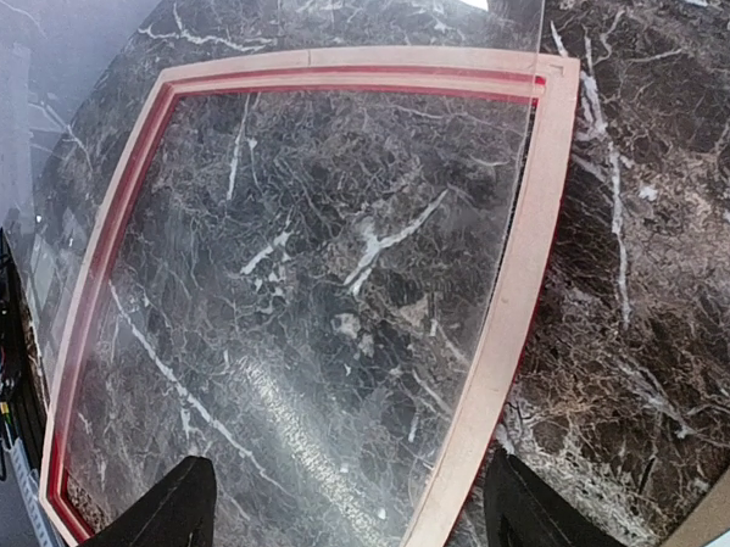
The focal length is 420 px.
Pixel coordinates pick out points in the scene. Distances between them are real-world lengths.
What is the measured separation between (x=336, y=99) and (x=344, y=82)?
0.013m

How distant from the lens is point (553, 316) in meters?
0.169

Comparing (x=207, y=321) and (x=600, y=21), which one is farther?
(x=207, y=321)

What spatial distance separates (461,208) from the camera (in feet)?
0.646

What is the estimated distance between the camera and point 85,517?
272 millimetres

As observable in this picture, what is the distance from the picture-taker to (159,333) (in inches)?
10.51

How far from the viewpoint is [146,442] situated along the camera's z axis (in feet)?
0.829

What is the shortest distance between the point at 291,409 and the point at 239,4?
1.159 ft

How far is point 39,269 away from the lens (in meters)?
0.387

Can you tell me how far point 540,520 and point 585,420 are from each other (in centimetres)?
10.6

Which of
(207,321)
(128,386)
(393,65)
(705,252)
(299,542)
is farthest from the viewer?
(128,386)

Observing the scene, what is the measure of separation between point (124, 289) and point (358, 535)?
0.251 meters

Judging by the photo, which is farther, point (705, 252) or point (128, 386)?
point (128, 386)

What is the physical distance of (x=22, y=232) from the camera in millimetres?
444

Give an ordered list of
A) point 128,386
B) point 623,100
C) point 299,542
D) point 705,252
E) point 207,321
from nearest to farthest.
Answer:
point 705,252, point 623,100, point 299,542, point 207,321, point 128,386

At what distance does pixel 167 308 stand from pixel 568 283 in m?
0.248

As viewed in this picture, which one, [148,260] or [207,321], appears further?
[148,260]

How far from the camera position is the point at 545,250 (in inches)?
6.55

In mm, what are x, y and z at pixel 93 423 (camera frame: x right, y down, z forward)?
(-227, 128, 284)

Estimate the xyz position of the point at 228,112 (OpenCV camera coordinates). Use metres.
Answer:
(-0.102, -0.121, 0.286)

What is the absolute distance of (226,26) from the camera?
0.323 metres

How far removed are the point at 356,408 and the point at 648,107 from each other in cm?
21.1

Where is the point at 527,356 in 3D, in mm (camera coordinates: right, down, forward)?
(71, 36, 170)
